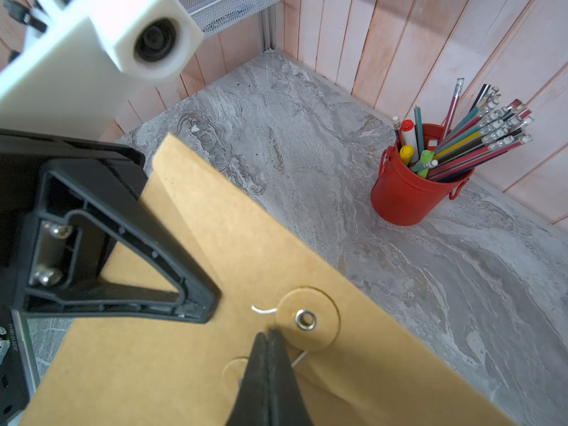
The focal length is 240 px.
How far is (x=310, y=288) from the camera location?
9.3cm

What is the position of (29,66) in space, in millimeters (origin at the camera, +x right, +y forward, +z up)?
(-91, 79, 49)

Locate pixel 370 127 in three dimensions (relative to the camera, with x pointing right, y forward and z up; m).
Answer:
(0.178, 0.505, 0.165)

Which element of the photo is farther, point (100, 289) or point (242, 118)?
point (242, 118)

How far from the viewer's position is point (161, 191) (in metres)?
0.096

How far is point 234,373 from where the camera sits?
10.4 centimetres

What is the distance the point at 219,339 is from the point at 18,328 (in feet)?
1.459

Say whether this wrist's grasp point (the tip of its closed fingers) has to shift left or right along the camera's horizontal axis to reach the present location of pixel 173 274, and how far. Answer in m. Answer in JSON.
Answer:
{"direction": "left", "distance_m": 0.041}

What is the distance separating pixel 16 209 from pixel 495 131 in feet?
1.212

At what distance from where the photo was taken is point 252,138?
502mm

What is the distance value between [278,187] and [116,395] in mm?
366

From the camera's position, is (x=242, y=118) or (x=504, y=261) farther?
(x=242, y=118)

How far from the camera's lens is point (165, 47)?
8.8 cm

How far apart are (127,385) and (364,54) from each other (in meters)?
0.600

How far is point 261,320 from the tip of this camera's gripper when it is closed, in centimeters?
1.0

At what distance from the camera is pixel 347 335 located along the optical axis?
0.302ft

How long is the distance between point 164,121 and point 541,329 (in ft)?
2.401

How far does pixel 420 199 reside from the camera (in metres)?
0.339

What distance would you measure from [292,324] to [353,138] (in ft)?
1.504

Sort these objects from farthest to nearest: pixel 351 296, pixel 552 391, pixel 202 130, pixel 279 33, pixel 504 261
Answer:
pixel 279 33 → pixel 202 130 → pixel 504 261 → pixel 552 391 → pixel 351 296

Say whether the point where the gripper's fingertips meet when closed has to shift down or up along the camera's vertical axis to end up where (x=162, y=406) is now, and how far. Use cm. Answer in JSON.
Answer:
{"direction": "down", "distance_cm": 3.5}

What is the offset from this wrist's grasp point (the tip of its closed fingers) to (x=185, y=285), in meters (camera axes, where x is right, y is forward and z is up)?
(-0.036, 0.002, 0.021)

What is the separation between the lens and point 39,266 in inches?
3.49

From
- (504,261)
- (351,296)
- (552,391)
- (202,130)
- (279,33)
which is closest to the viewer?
(351,296)

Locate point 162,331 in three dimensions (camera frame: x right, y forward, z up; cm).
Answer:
(-5.6, 10.7, -5.1)

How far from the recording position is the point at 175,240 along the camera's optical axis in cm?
9.9

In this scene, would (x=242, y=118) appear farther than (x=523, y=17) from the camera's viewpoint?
Yes
